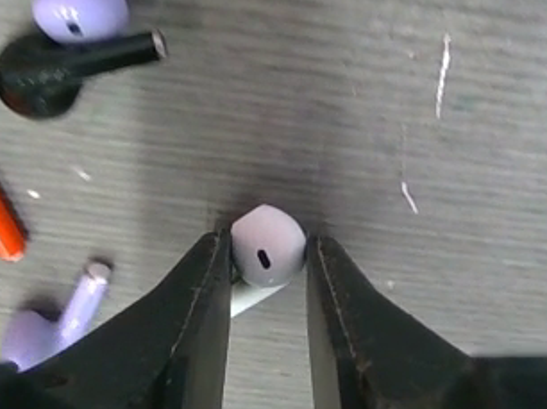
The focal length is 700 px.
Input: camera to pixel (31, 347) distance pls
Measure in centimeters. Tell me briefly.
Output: The estimated depth of pixel (31, 347) from the camera is 16 cm.
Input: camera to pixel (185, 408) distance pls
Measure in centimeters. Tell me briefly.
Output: The estimated depth of pixel (185, 408) from the camera is 9 cm.
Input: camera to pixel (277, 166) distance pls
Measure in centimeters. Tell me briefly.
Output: The estimated depth of pixel (277, 166) from the camera is 14 cm.
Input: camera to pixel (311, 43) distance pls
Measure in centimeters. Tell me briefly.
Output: The estimated depth of pixel (311, 43) from the camera is 13 cm.
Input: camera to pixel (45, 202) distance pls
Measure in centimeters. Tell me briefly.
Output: The estimated depth of pixel (45, 202) from the camera is 15 cm.
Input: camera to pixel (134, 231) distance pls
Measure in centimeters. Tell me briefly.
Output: The estimated depth of pixel (134, 231) from the camera is 15 cm.
